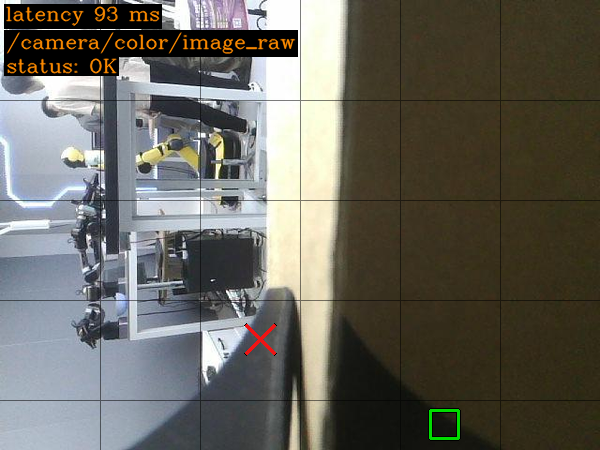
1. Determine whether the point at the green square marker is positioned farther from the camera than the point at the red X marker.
No.
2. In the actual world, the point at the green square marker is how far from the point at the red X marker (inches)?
1.5 in.
